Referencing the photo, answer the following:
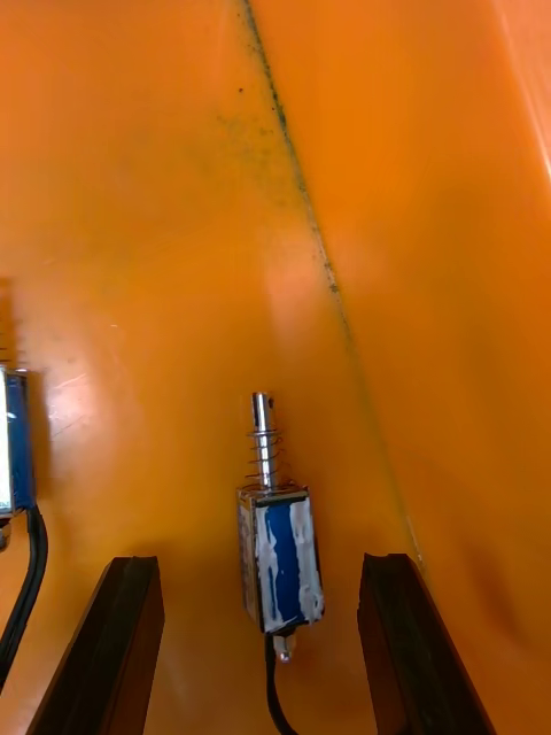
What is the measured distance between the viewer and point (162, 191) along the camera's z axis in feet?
0.38

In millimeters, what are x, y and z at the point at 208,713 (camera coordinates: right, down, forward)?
(-14, 89, 111)

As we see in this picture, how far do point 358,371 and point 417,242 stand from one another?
0.146 feet

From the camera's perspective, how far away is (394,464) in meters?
0.13

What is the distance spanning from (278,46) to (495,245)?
83 millimetres

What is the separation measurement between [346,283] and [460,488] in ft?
0.19

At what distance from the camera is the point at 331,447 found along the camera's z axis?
0.403ft

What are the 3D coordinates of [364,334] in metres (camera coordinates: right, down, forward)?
(0.027, -0.006, 0.121)

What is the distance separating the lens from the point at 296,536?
10.2cm

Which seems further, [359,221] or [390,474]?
[390,474]

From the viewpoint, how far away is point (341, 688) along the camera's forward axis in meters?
0.12

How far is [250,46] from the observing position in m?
0.12

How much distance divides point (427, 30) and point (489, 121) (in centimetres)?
2.0

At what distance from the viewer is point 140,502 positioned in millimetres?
110

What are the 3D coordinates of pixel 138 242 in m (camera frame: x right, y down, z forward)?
(-0.032, -0.028, 0.113)

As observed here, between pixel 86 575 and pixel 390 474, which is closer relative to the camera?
pixel 86 575

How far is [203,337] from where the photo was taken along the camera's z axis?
0.380ft

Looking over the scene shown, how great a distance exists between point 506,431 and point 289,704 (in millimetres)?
92

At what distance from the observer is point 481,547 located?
0.330ft

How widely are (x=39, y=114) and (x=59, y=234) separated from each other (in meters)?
0.03
